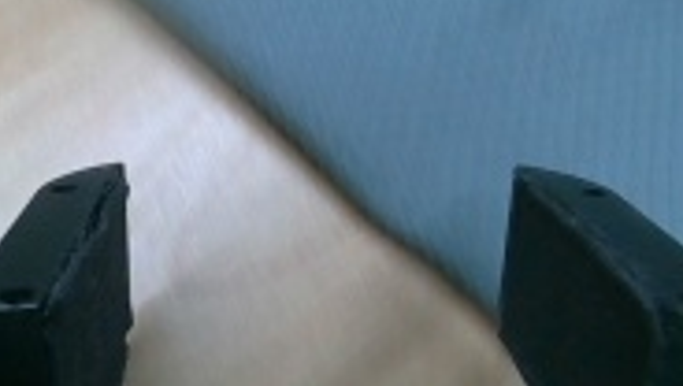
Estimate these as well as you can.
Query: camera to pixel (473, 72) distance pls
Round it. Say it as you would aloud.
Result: fourteen centimetres
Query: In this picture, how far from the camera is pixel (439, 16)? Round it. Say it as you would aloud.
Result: fourteen centimetres
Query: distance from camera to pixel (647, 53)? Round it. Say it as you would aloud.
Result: fifteen centimetres
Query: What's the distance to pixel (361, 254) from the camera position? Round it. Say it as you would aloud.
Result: twelve centimetres
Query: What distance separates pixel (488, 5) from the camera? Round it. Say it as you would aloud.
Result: fifteen centimetres
